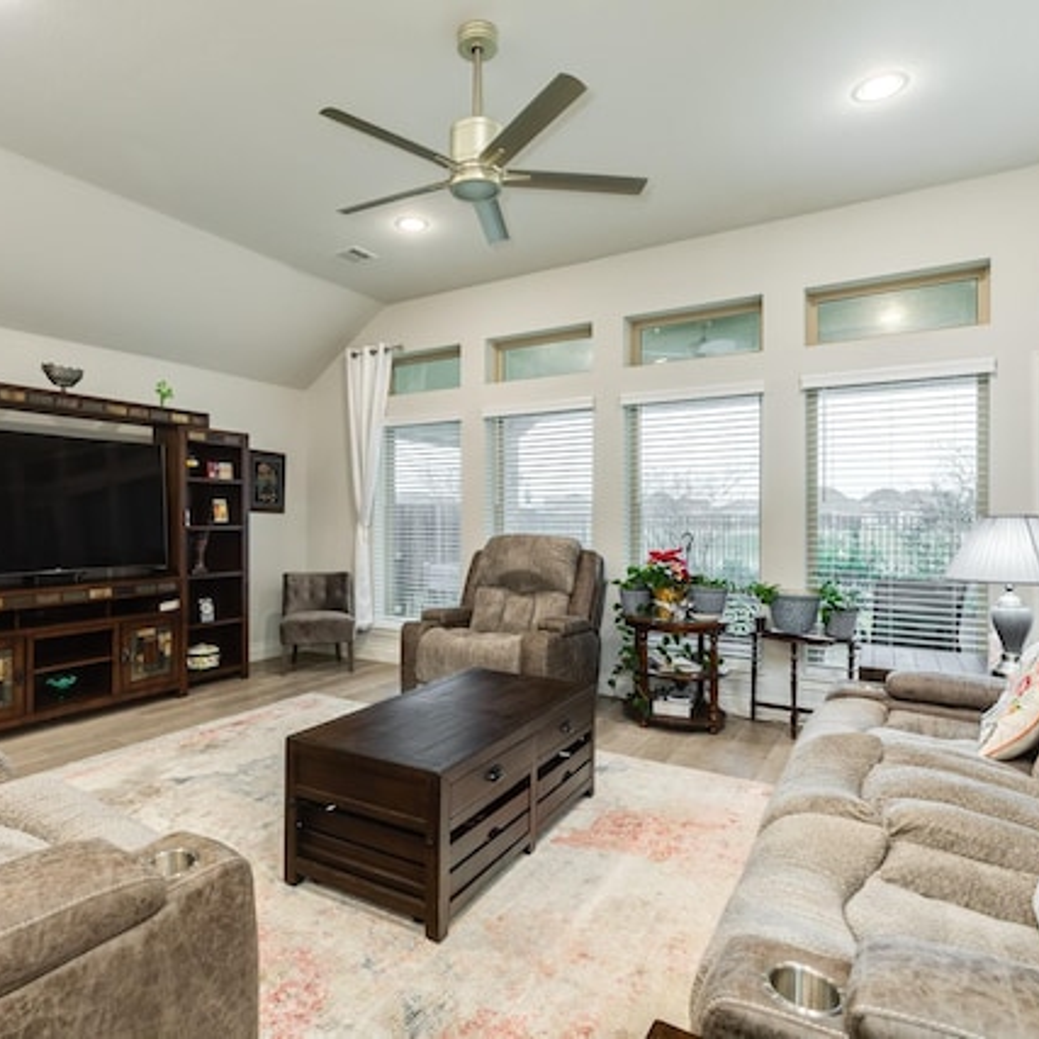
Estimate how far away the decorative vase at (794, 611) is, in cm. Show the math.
Edge pixels: (770, 614), (818, 614)
Real size ≈ 26.8 cm
Size in pixels = 818 - 770 = 48 px
Focal length ≈ 690 px
Depth = focal length * real size / size in pixels = 690 * 26.8 / 48 = 385.2 cm
